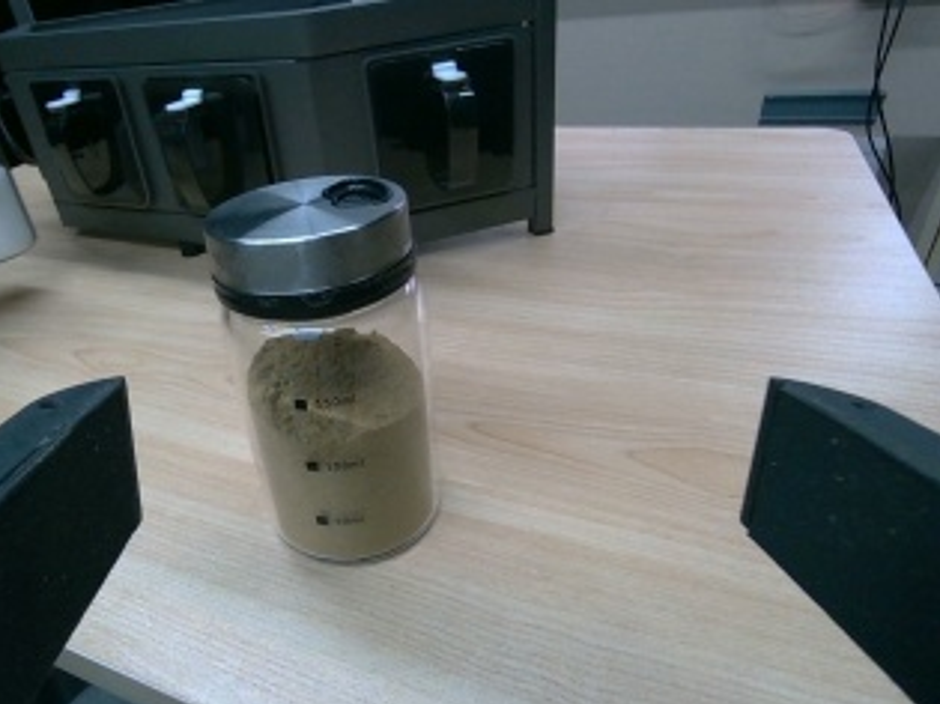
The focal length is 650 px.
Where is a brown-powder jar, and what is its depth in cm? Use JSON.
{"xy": [332, 371], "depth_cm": 16.6}
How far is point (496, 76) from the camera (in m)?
0.341
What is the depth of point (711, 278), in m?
0.332
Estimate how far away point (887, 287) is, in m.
0.307
